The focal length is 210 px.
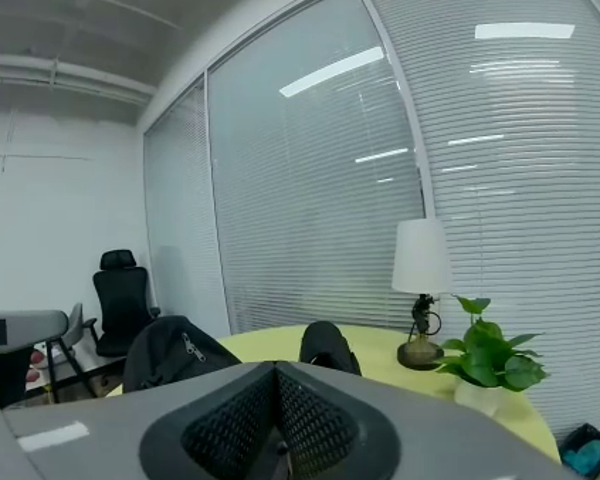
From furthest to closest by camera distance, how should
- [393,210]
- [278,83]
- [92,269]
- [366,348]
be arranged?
1. [92,269]
2. [278,83]
3. [393,210]
4. [366,348]

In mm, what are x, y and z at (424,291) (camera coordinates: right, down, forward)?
(299, 120, 472)

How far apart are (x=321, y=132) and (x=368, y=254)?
0.555 m

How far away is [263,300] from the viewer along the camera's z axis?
1091 mm

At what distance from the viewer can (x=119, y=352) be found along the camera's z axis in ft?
3.820

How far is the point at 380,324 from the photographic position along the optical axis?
2.628 feet

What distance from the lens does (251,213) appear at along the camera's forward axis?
3.609 ft

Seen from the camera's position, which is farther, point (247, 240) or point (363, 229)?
point (247, 240)

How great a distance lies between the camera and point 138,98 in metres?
1.620

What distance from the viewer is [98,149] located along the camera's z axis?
5.053 ft

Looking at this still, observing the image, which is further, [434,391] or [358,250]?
[358,250]

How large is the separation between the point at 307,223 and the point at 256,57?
105.5 cm

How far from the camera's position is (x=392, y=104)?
2.420 ft

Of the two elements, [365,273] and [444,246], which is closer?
[444,246]

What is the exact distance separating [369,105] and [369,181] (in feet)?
1.026

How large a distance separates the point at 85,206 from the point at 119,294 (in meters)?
0.909

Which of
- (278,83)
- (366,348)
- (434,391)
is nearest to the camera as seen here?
(434,391)

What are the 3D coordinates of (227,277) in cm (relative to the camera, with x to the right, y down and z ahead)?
(-42.9, 22.4, 121.4)

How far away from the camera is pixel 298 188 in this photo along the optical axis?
3.154ft

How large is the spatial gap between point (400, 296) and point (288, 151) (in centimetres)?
79.0

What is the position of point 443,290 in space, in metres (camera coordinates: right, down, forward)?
(0.348, 0.117, 0.467)

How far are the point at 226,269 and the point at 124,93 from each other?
2093 mm

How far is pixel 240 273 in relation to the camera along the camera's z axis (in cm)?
116.2
